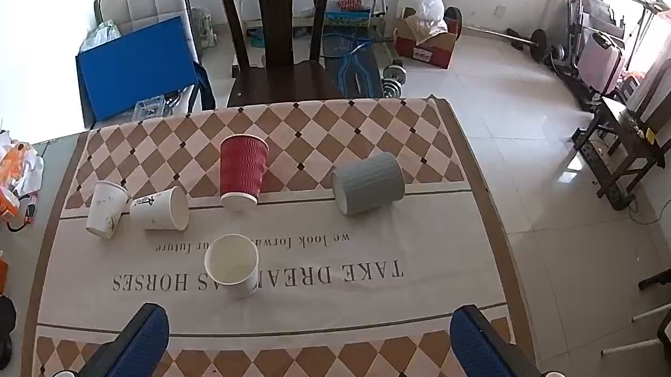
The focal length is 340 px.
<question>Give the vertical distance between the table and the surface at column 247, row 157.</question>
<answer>2.9 inches.</answer>
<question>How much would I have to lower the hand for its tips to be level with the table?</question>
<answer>14.7 inches.</answer>
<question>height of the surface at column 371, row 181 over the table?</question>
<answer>2.9 inches.</answer>
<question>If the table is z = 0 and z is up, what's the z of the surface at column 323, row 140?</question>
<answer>0.0 inches.</answer>
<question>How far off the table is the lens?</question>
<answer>19.8 inches.</answer>
